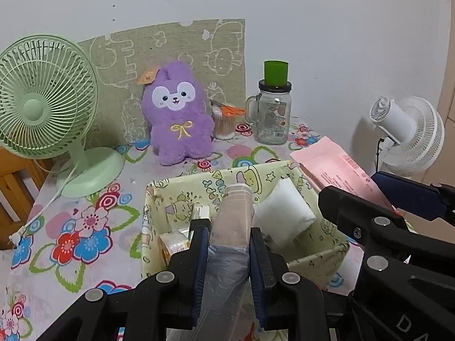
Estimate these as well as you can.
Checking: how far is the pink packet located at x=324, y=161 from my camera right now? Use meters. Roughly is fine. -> about 0.13 m
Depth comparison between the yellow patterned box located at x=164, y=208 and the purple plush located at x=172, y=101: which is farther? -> the purple plush
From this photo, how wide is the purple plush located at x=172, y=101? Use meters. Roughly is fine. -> about 0.12 m
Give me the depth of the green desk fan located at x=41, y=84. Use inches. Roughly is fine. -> about 9 in
